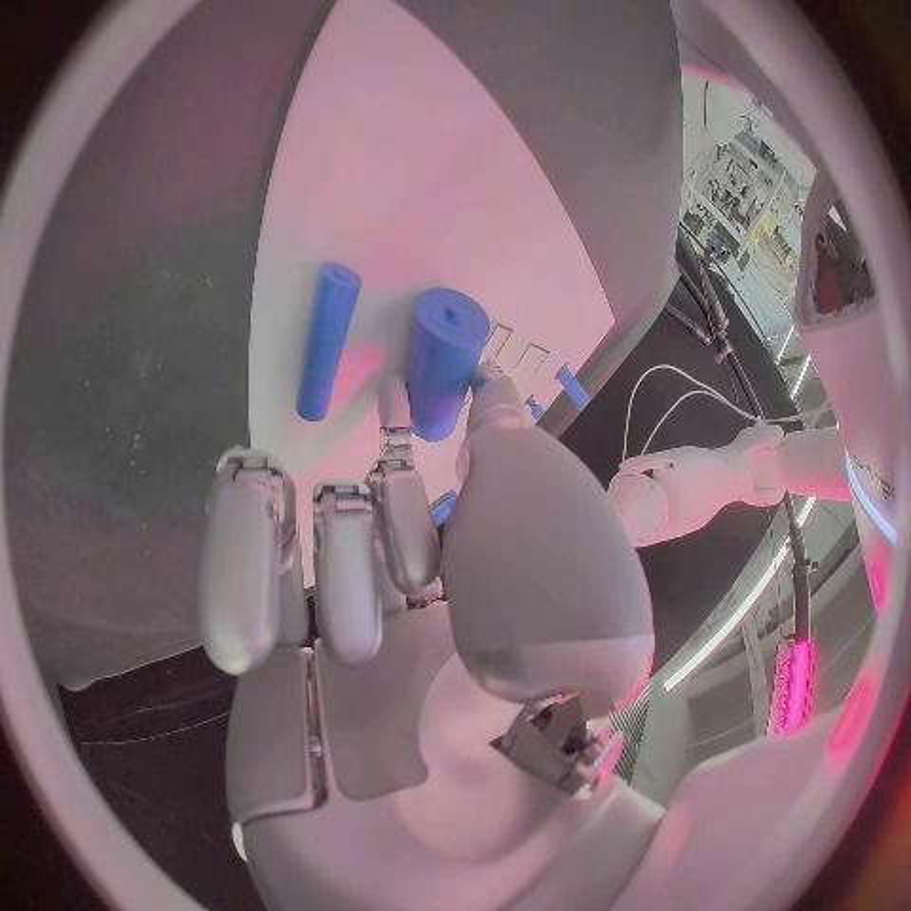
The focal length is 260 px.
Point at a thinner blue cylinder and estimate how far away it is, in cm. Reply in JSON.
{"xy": [327, 340], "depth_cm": 7.9}
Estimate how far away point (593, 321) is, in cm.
25.6
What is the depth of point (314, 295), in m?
0.078
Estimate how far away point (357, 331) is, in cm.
10.2
